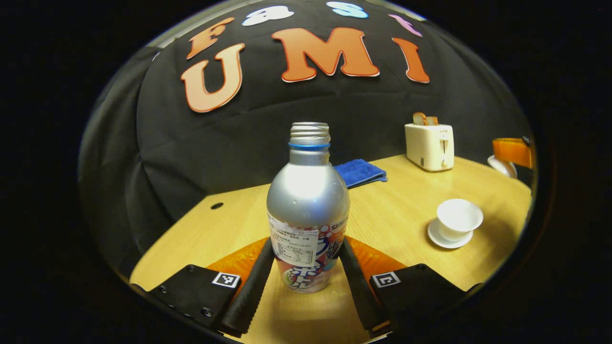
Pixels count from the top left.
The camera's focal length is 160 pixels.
Distance from camera to the spot at pixel (296, 281): does it exceed 300 millimetres? Write 1 for yes and 0 for no.

0

What's the distance from my viewpoint to the spot at pixel (373, 156) in millimeters? Roughly is fine.

637 millimetres.

How far does the camera sit from the spot at pixel (400, 101) in millimeters? Roughly is fine.

521 millimetres.

How far does the spot at pixel (366, 177) lie from the point of view of this shot in millimeters? Roughly is fine.

461 millimetres.

How far back from the lens is the spot at pixel (215, 132) in millimeters? Roughly is fine.

516 millimetres.

Is the spot at pixel (416, 220) located more distant from the camera compared to the spot at pixel (270, 247)? Write 1 for yes and 0 for no.

1

how far apart the spot at pixel (373, 156) and the spot at pixel (215, 132)
Give it in millimeters. Roughly is fine.

684 millimetres.

Can you measure the spot at pixel (296, 281) to the spot at pixel (270, 247) in millimeters? Roughly is fine.

48 millimetres.

